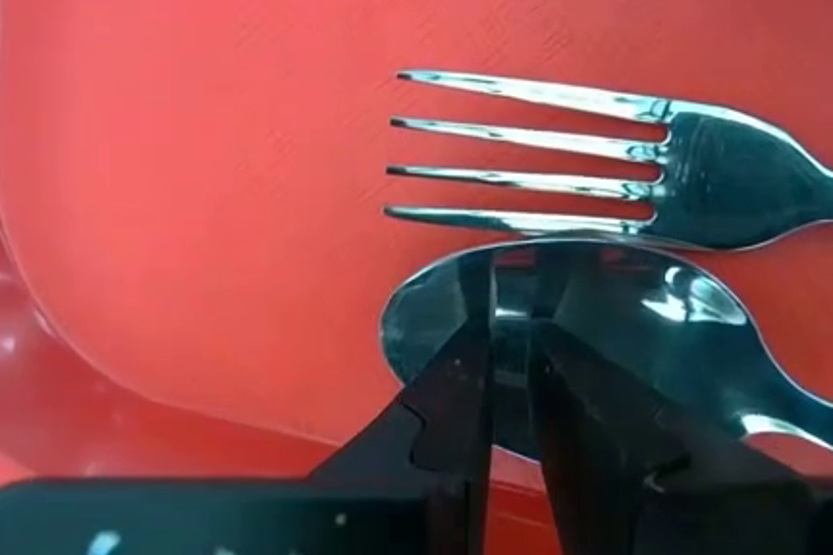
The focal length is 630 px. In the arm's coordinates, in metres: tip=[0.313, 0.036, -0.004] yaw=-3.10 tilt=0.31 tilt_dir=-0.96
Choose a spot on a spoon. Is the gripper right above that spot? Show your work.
Spoon: at (623, 293)
Spot straight below the gripper: (515, 344)
Error right in the picture ≈ 0.018 m
Error up in the picture ≈ 0.011 m
Picture right, in the arm's axes = (cos(yaw), sin(yaw)) = (cos(-3.10), sin(-3.10)) = (-0.999, -0.042)
Picture up, in the arm's axes = (-sin(yaw), cos(yaw)) = (0.042, -0.999)
Move = error right × picture right + error up × picture up = 0.018 × (-0.999, -0.042) + 0.011 × (0.042, -0.999) = (-0.018, -0.012) m
New position = tip + move = (0.313, 0.036) + (-0.018, -0.012) = (0.295, 0.024) m
Distance to move = √((-0.018)² + (-0.012)²) = 0.022 m
Lined up (within 0.02 m)? 0.022 ≥ 0.02, so no
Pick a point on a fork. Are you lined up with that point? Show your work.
Fork: at (743, 187)
Spot straight below the gripper: (515, 344)
Error right in the picture ≈ 0.037 m
Error up in the picture ≈ 0.029 m
Picture right, in the arm's axes = (cos(yaw), sin(yaw)) = (cos(-3.10), sin(-3.10)) = (-0.999, -0.042)
Picture up, in the arm's axes = (-sin(yaw), cos(yaw)) = (0.042, -0.999)
Move = error right × picture right + error up × picture up = 0.037 × (-0.999, -0.042) + 0.029 × (0.042, -0.999) = (-0.036, -0.031) m
New position = tip + move = (0.313, 0.036) + (-0.036, -0.031) = (0.277, 0.005) m
Distance to move = √((-0.036)² + (-0.031)²) = 0.048 m
Lined up (within 0.02 m)? 0.048 ≥ 0.02, so no
